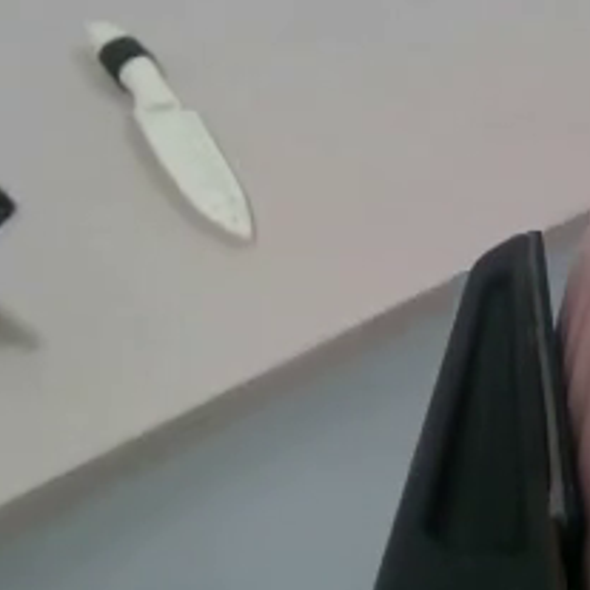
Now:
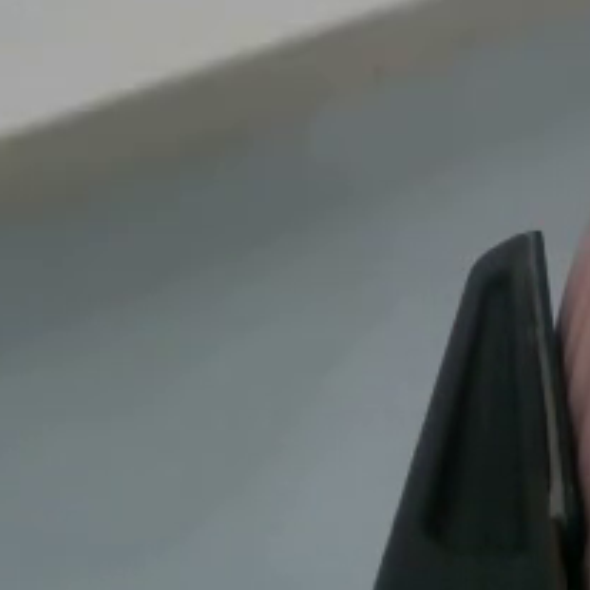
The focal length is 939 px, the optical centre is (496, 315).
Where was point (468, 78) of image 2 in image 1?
[388, 354]
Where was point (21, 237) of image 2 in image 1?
[92, 506]
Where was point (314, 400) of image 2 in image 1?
[278, 550]
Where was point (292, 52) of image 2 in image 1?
[272, 375]
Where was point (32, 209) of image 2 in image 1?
[102, 491]
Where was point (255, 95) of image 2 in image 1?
[248, 403]
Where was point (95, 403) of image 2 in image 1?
[128, 583]
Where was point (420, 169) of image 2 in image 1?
[355, 406]
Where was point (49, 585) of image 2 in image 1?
out of view
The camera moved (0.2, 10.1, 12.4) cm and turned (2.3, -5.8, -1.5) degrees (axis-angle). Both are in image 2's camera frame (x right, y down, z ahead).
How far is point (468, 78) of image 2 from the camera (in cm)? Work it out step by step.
In image 1: (388, 354)
Lens distortion: small
Corrected for the turn = (388, 354) rotated by (-2.3, 5.8, 1.5) degrees = (482, 390)
Parallax in y = 390 - 78 = 312 px
Pixels from centre = 390 - 315 = 75 px
Depth = (focal length × move down - pixels from centre × move ahead) / parallax = (939 × 10.1 - 75 × 12.4) / 312 = (9483.9 - 930) / 312 = 8553.9 / 312 = 27.4 cm
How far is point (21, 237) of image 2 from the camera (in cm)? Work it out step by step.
In image 1: (92, 506)
Lens distortion: small
Corrected for the turn = (92, 506) rotated by (-2.3, 5.8, 1.5) degrees = (192, 529)
Parallax in y = 529 - 237 = 292 px
Pixels from centre = 529 - 315 = 214 px
Depth = (focal length × move down - pixels from centre × move ahead) / parallax = (939 × 10.1 - 214 × 12.4) / 292 = (9483.9 - 2653.6) / 292 = 6830.3 / 292 = 23.4 cm
